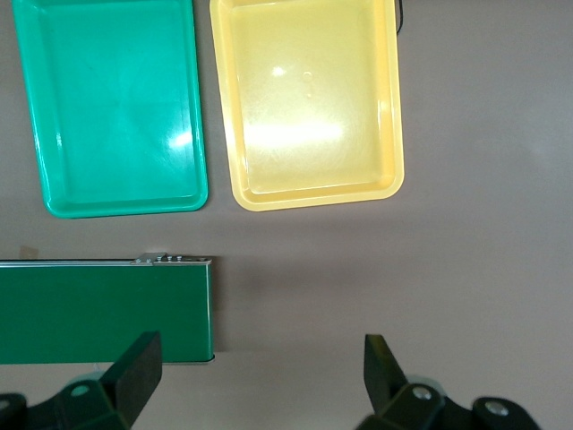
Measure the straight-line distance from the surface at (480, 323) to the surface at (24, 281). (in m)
Around 0.725 metres.

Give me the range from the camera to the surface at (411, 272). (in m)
Around 0.579 metres.

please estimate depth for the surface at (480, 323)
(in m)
Around 0.594 metres.

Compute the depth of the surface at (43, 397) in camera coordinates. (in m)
Around 0.591 metres.

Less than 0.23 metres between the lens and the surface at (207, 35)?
No.

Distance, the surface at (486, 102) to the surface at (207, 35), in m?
Around 0.448 metres.

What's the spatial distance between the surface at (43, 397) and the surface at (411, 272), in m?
Around 0.664 metres.

